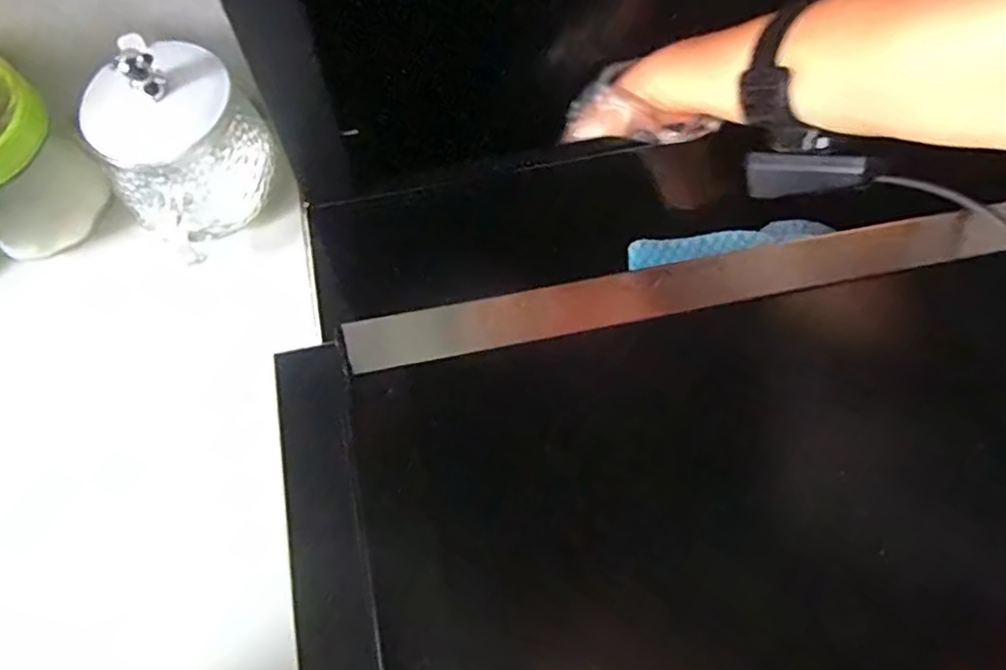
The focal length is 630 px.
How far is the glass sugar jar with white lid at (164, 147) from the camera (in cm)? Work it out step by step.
Endpoints: (118, 38), (255, 219)
True size ≈ 13.1 cm
Size in the image = √((255 − 118)² + (219 − 38)²) = 227 px
Distance from the camera = focal length × true size ÷ size in the image = 630 × 13.1 ÷ 227 = 36.4 cm
